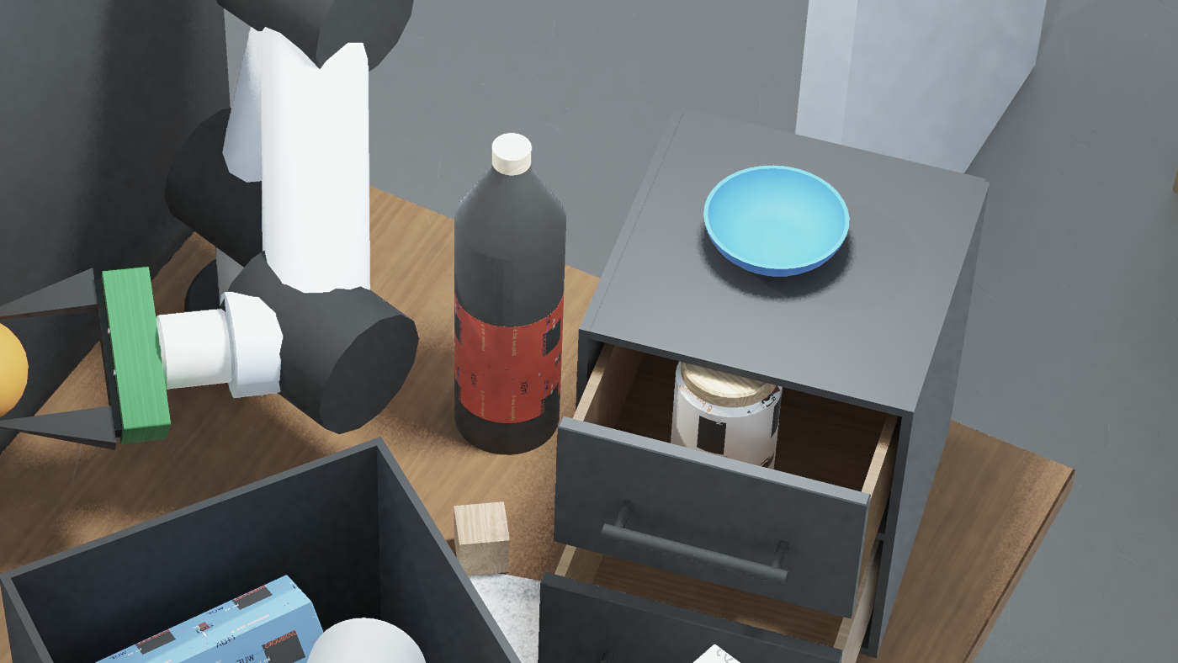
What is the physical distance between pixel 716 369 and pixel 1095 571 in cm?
118.9

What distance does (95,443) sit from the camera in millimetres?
2592

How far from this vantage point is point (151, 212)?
2.965 m

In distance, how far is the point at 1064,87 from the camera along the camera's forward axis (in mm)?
4058

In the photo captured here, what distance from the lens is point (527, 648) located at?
2.644m

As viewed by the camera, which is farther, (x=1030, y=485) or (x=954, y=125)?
(x=954, y=125)

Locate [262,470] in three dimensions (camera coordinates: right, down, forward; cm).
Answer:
(-26.7, 11.4, 276.1)

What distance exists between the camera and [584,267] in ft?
12.563

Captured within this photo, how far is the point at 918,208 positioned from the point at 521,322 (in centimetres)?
33.0

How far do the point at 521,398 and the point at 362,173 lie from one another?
0.237 m

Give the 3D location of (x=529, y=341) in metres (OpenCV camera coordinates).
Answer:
(-0.047, 0.008, 2.684)

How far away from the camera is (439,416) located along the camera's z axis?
9.211 ft

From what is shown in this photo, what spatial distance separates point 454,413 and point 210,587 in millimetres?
354

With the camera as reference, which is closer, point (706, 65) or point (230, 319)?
point (230, 319)

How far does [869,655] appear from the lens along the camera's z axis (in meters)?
2.647

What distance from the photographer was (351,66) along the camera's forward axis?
262.3cm

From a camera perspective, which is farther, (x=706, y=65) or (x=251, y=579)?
(x=706, y=65)

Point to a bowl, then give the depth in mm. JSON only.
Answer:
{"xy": [776, 220], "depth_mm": 2558}
